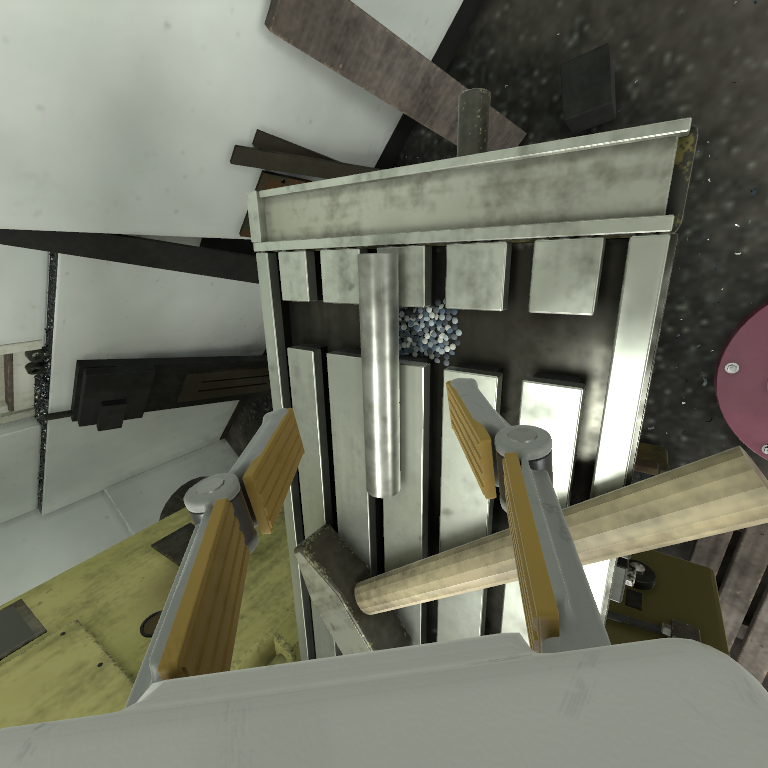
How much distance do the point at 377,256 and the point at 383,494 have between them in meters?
0.184

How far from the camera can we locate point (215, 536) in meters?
0.105

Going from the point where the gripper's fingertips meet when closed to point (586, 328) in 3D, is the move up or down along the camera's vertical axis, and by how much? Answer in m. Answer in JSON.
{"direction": "up", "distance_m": 0.057}

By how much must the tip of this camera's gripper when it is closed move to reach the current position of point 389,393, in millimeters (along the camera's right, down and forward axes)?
(9, -14, 126)

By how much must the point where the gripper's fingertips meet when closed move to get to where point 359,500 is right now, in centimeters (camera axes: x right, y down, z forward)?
(-1.9, 9.0, 20.5)

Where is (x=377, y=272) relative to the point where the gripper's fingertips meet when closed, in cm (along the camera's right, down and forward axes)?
(0.0, -9.8, 9.8)

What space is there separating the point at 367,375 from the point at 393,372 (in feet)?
0.064

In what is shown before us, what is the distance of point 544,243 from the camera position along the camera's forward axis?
0.762 ft

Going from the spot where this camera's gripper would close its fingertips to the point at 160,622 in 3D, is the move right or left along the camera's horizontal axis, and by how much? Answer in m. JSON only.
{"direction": "left", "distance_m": 0.045}

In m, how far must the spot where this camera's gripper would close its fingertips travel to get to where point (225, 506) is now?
0.070

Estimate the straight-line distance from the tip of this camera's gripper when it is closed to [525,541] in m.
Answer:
0.095

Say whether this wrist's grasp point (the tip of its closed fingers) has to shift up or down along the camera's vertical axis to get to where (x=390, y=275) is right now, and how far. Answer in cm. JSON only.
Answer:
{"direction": "up", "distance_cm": 9.7}

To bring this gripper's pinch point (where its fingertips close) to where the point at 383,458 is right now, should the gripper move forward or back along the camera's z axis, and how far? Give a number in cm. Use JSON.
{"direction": "forward", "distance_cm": 14.0}

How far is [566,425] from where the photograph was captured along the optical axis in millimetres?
252

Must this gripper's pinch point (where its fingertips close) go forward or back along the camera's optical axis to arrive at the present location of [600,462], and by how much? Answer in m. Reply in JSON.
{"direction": "forward", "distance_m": 0.076}

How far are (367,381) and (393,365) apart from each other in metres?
0.023

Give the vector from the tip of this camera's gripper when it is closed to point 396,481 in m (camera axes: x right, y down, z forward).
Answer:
(0.015, 0.058, 0.152)

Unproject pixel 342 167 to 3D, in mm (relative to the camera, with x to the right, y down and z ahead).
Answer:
(-111, -578, 1053)

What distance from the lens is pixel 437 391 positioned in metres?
0.327

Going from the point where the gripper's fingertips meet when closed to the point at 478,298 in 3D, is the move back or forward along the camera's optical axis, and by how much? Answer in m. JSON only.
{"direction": "forward", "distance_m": 0.091}
